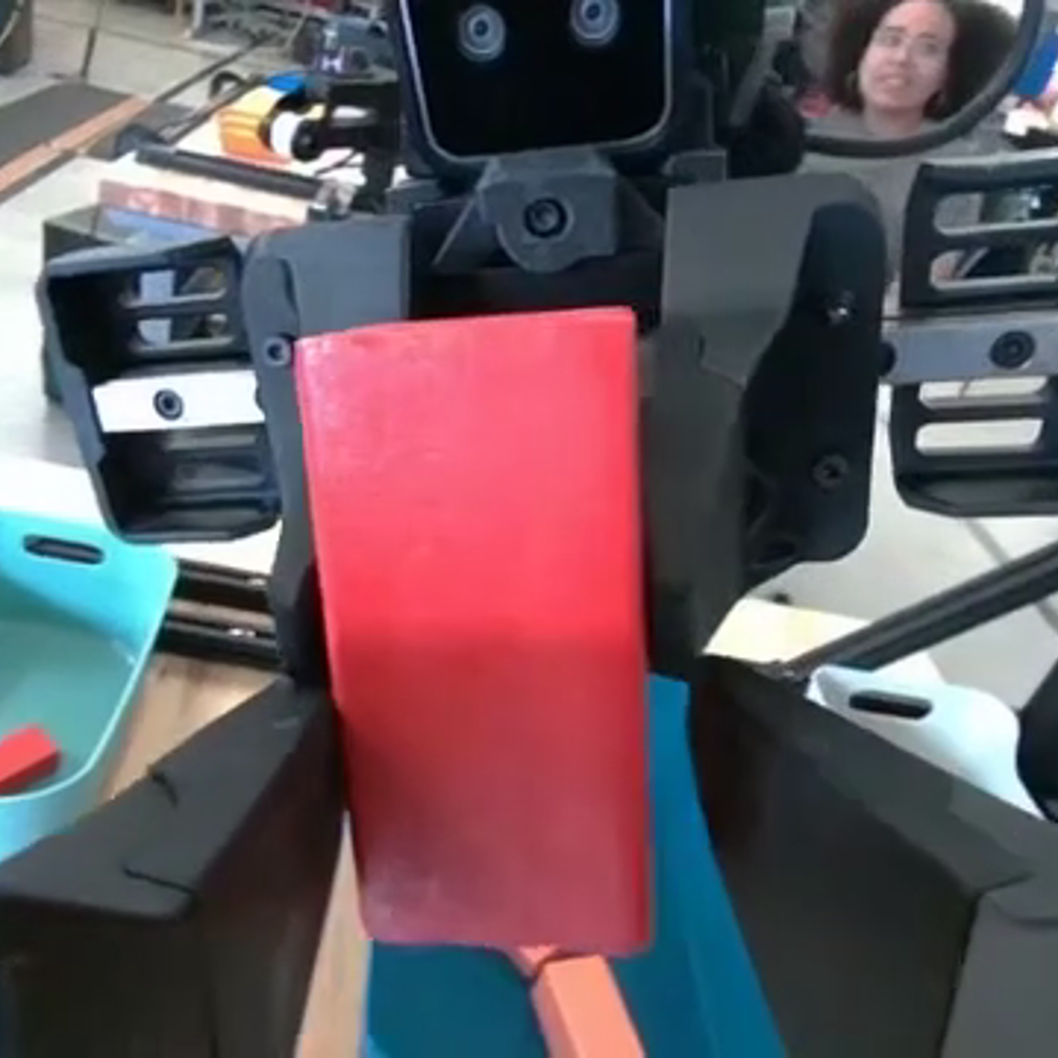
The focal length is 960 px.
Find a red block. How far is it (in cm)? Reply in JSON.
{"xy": [465, 412], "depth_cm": 8.3}
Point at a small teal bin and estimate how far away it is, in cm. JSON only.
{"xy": [10, 642], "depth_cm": 55.8}
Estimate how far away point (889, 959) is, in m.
0.07
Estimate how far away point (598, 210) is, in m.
0.15
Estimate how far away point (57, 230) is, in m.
2.19
